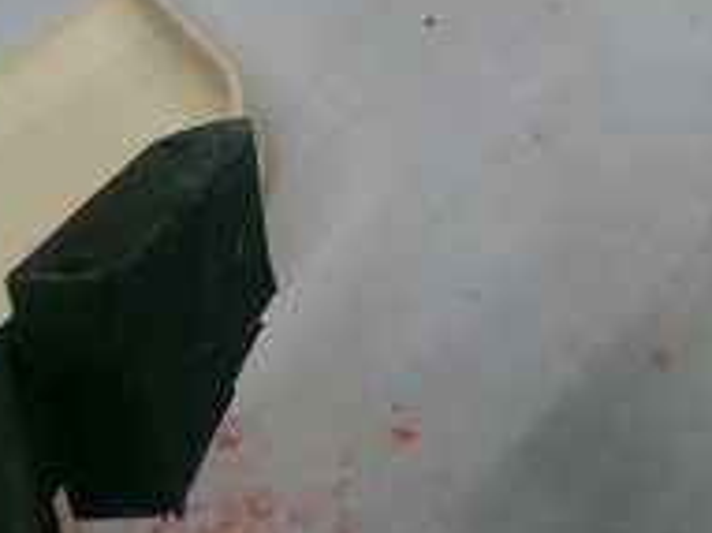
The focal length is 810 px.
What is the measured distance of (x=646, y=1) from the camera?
0.559 feet

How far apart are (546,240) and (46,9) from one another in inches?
6.20

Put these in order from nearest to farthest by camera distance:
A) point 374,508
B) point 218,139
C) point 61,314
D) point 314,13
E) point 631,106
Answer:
point 61,314 → point 218,139 → point 374,508 → point 631,106 → point 314,13

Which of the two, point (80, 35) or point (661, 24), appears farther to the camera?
point (80, 35)

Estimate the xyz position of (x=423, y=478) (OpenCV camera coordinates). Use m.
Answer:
(0.012, 0.036, 0.138)

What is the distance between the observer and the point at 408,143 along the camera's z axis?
172mm

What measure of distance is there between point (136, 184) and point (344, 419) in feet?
0.223

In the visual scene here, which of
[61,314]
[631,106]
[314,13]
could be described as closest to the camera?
[61,314]

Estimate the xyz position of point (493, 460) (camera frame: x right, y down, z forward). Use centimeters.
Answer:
(2.3, 3.2, 13.6)

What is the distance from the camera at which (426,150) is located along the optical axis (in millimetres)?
170

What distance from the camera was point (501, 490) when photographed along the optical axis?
0.437ft

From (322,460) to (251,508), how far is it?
0.047 ft

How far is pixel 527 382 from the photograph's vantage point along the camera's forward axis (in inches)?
5.51

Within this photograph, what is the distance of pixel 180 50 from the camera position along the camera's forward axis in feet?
0.639

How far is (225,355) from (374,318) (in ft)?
0.191

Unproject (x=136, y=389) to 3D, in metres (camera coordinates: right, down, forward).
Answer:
(-0.020, 0.011, 0.081)

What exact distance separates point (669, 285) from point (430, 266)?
45 millimetres

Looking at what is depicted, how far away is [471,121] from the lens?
0.170 meters

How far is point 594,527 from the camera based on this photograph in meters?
0.126

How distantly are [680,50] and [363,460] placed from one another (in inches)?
4.15

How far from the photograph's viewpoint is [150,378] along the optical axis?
83mm

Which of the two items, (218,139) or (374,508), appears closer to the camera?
(218,139)
